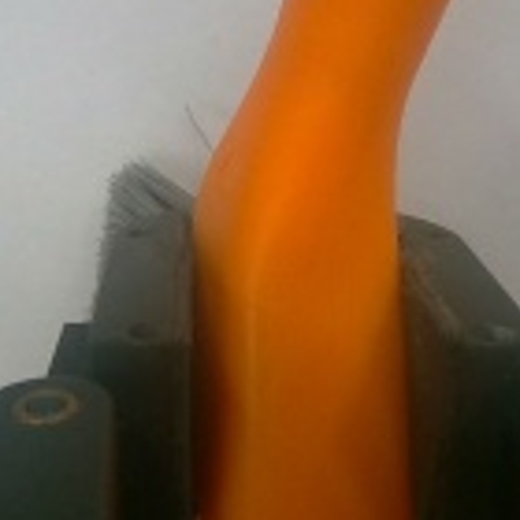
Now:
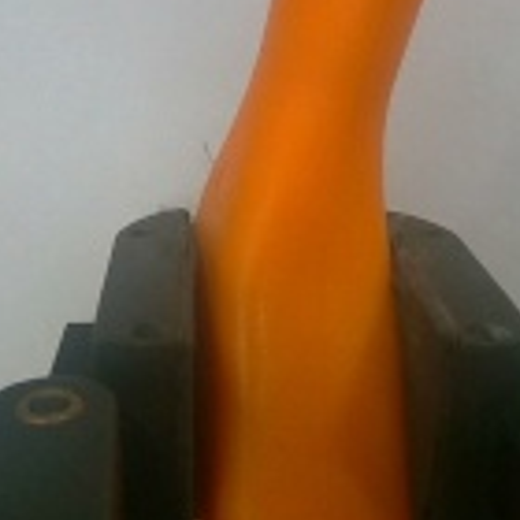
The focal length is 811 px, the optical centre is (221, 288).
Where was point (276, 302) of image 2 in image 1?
moved
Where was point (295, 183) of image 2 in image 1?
moved
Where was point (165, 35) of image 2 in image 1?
out of view
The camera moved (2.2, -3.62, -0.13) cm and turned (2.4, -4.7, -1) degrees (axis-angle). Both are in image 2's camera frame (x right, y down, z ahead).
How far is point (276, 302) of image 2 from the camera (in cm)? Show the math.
Match in image 1: it moved, so can't triangulate
Depth: about 8.2 cm
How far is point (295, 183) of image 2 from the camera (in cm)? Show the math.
Match in image 1: it moved, so can't triangulate
Depth: about 8.1 cm
